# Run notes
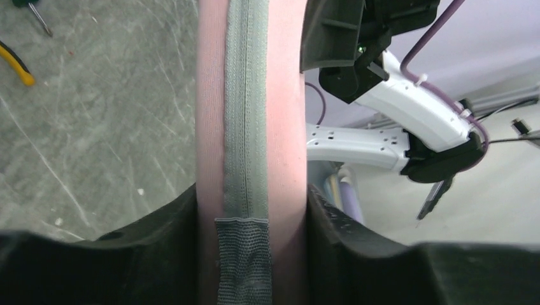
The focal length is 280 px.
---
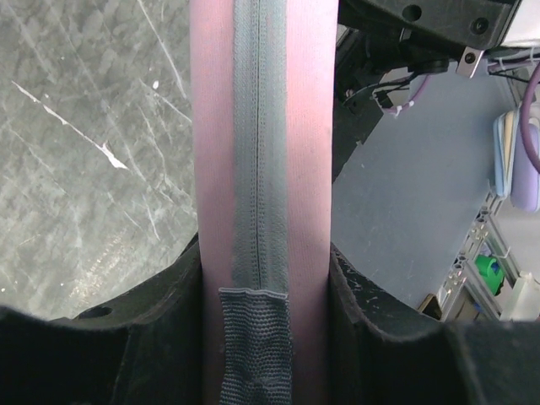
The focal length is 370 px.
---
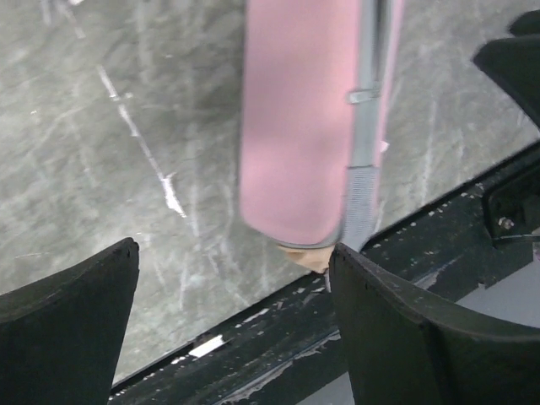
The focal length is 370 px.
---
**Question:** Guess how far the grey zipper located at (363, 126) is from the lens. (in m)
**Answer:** 0.210m

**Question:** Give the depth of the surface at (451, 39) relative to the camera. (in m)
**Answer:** 0.303m

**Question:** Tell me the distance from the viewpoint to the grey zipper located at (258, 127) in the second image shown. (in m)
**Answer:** 0.089m

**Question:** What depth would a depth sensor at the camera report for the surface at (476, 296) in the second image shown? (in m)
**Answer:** 0.821m

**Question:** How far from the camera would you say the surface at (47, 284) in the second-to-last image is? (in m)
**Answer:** 0.347m

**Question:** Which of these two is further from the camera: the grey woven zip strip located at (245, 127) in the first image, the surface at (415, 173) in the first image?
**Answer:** the surface at (415, 173) in the first image

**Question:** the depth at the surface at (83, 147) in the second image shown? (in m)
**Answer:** 0.349m

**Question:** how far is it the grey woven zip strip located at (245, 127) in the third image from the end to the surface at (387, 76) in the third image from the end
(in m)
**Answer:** 0.274m

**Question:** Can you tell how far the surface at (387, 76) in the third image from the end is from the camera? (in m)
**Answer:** 0.319m

